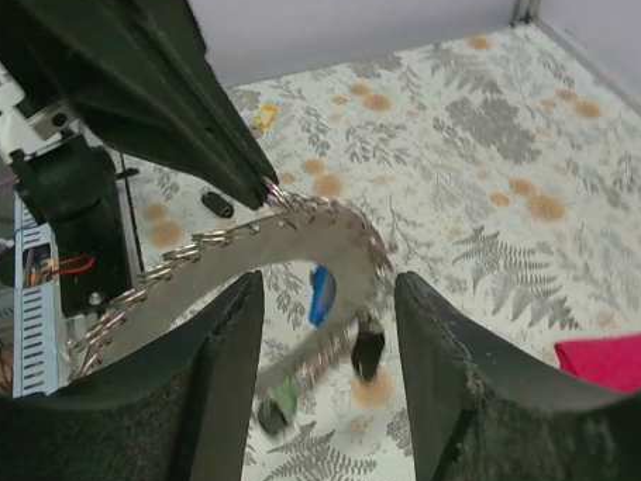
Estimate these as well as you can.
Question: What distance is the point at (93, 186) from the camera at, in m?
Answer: It's roughly 0.535m from the lens.

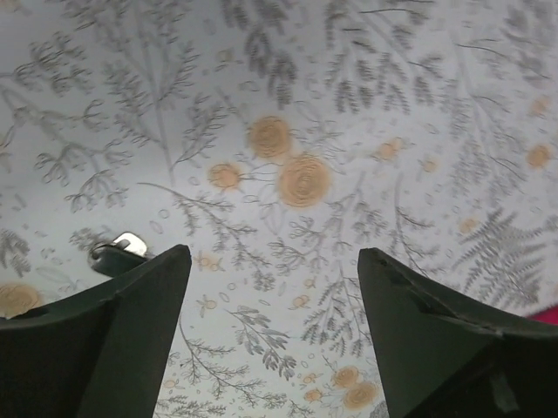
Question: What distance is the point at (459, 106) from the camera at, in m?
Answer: It's roughly 0.248m from the lens.

